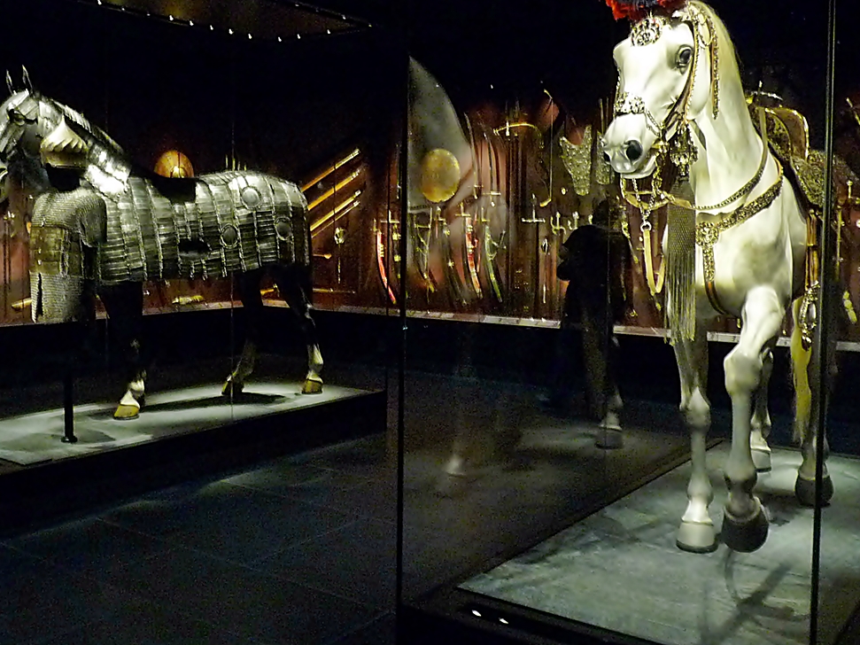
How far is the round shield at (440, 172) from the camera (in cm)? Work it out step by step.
Opposite edges: (440, 148), (440, 203)
Actual size: about 19.1 cm
Size in the image = 203 - 148 = 55 px
Focal length: about 870 px
Depth = focal length * actual size / size in the image = 870 * 19.1 / 55 = 302.1 cm
